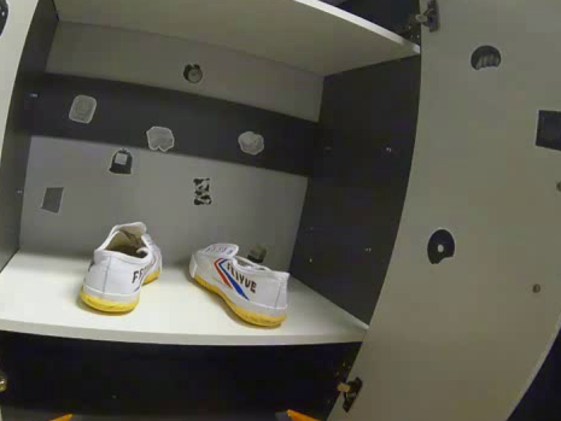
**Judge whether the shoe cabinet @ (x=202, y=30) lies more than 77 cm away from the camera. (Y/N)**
N.

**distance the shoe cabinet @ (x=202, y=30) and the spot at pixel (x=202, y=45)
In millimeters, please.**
56 mm.

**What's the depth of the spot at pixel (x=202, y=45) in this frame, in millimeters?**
603 mm.

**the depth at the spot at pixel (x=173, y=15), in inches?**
19.3 in.

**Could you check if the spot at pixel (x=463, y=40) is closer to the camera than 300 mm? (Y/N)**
N.

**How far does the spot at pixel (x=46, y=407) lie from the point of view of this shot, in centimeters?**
38.1 cm.

